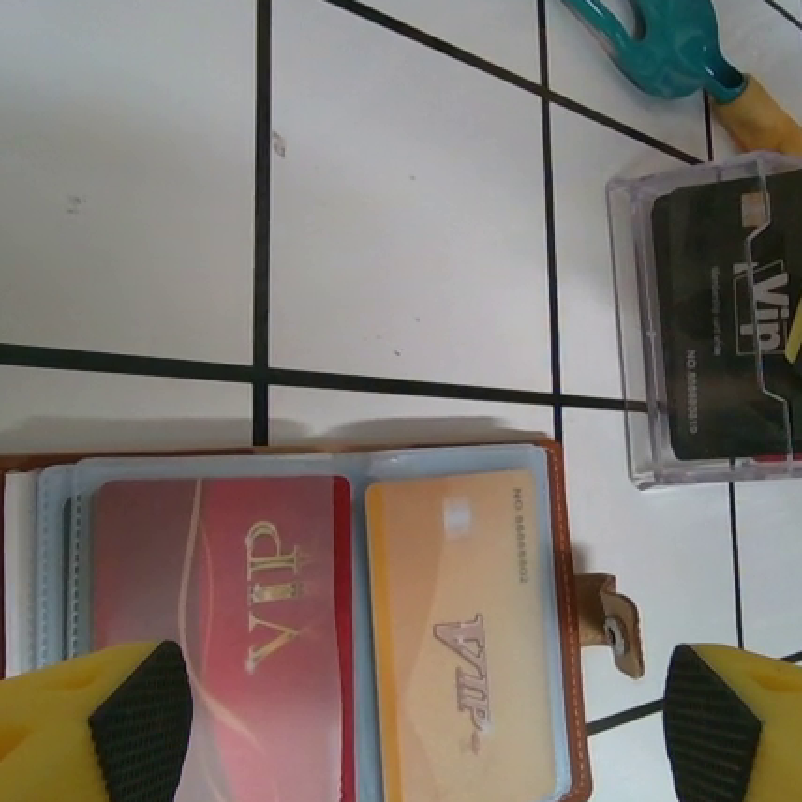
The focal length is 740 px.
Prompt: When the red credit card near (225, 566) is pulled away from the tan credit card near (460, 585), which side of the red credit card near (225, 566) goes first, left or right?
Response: Left

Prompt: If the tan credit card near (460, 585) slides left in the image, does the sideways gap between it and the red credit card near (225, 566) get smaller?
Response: Yes

